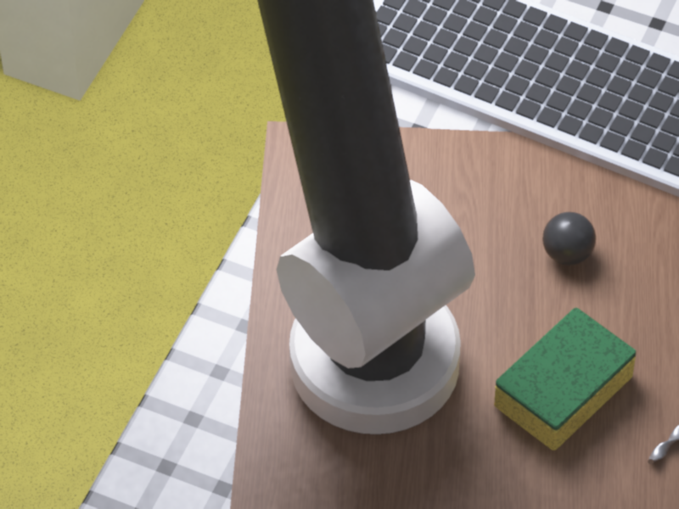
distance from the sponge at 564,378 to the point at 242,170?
128 cm
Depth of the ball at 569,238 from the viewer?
219 cm
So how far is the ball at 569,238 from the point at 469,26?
25 cm
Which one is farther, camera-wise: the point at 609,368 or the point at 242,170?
the point at 242,170
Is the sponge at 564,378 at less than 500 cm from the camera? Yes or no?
yes
